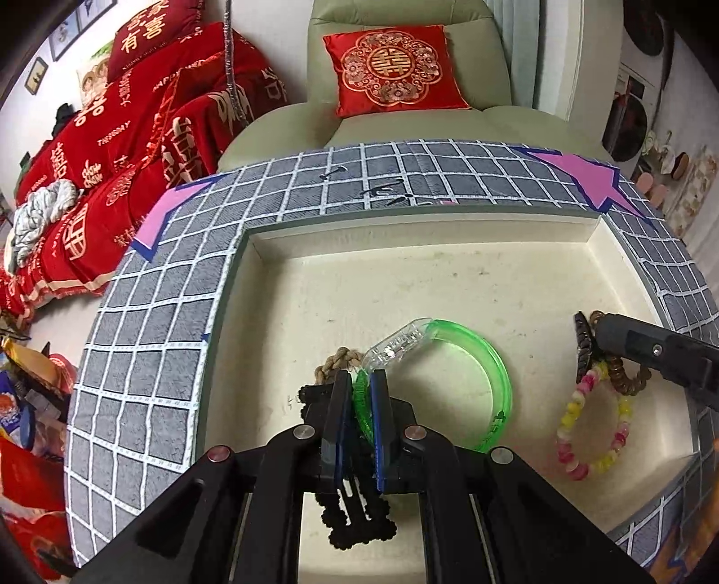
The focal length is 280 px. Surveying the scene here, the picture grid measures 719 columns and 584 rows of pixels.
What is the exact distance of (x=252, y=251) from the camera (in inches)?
6.99

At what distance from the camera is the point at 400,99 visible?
0.648 meters

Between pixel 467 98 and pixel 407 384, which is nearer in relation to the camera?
pixel 407 384

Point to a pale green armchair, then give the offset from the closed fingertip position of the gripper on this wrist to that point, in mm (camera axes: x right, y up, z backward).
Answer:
(405, 126), offset (107, 490, -455)

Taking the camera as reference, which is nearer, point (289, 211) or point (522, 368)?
point (522, 368)

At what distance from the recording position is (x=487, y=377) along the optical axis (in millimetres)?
138

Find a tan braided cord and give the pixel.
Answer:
(342, 360)

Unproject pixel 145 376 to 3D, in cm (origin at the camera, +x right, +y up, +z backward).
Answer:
(-16.4, -5.2, -15.7)

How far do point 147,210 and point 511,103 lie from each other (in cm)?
139.6

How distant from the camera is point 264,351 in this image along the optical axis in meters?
0.159

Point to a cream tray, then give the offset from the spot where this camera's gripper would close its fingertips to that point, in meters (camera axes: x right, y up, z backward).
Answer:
[405, 274], offset (0.028, 0.056, -0.052)

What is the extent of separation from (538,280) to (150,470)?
0.300 meters

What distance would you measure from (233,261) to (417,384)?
133 mm

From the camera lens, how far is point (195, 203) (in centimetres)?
28.2

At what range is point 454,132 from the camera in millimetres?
533

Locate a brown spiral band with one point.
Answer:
(625,381)

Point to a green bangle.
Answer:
(494, 360)

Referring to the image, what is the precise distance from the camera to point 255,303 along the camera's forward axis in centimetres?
17.3

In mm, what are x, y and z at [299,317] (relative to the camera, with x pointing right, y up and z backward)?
(-40, -6, -171)

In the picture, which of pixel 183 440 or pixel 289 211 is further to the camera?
pixel 289 211

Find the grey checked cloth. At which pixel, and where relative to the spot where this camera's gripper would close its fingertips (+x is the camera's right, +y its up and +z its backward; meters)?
(148,360), offset (-0.165, -0.006, -0.035)

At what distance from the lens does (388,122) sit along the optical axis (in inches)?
24.25

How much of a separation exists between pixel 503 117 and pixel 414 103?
11.31 inches
